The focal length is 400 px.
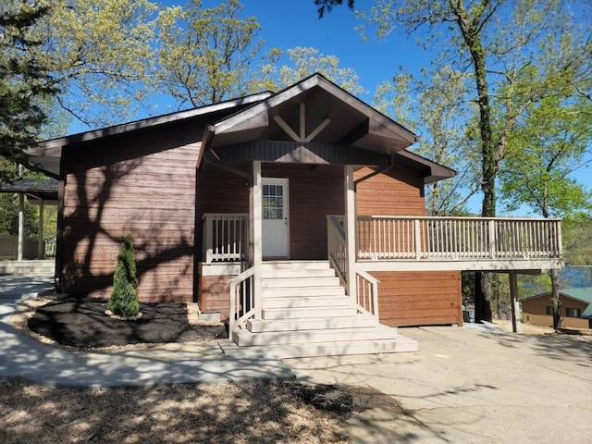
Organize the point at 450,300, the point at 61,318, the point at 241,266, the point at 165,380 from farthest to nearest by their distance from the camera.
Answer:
the point at 450,300
the point at 241,266
the point at 61,318
the point at 165,380

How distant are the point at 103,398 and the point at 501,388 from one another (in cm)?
437

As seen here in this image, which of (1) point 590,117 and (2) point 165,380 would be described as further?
(1) point 590,117

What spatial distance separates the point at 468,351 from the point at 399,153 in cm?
499

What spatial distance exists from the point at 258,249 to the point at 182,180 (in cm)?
338

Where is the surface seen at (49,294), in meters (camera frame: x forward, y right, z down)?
(7.92, -4.91, 1.44)

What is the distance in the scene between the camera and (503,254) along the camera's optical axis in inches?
360

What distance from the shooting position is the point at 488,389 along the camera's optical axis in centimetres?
462

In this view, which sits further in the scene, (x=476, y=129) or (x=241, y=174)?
(x=476, y=129)

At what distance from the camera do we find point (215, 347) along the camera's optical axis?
611cm

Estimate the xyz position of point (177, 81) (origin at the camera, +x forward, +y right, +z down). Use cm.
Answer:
(2203, -658, -775)

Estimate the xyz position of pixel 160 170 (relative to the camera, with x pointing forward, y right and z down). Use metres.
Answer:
(8.92, -3.04, -1.15)

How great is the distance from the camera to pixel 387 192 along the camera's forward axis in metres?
10.5

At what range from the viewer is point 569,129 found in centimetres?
2039

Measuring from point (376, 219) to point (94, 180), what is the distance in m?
6.09

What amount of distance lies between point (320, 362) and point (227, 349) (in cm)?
139

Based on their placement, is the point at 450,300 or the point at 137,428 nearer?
the point at 137,428

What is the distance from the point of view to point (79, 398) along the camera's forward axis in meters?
3.75

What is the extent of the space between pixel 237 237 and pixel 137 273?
2266 mm

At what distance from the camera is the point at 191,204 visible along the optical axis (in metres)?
9.06

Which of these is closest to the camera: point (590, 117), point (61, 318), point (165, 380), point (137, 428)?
point (137, 428)

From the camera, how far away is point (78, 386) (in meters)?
3.96

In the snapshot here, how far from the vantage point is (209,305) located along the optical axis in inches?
316
